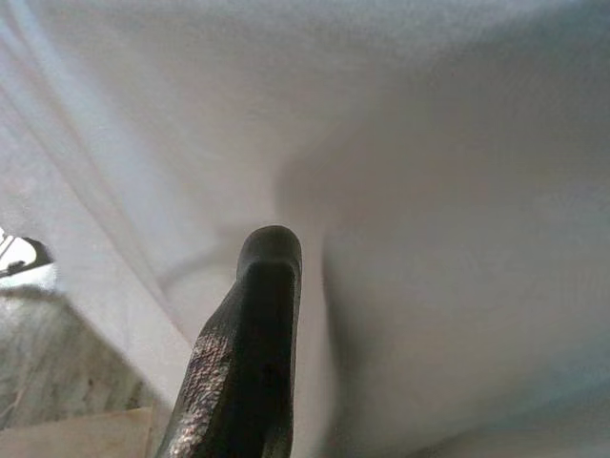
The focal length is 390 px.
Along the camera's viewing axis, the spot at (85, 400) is eight hundred fifty millimetres out.
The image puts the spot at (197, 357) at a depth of sixty-seven millimetres.
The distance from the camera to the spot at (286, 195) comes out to one hundred fifteen millimetres.
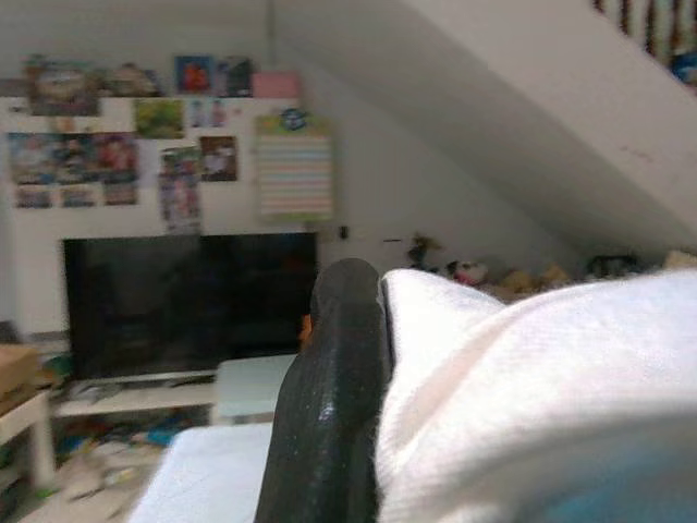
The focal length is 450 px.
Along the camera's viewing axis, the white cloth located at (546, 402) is fifty-five millimetres out.
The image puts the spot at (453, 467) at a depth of sixty-two millimetres.
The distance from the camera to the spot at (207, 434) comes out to six hundred ninety millimetres.
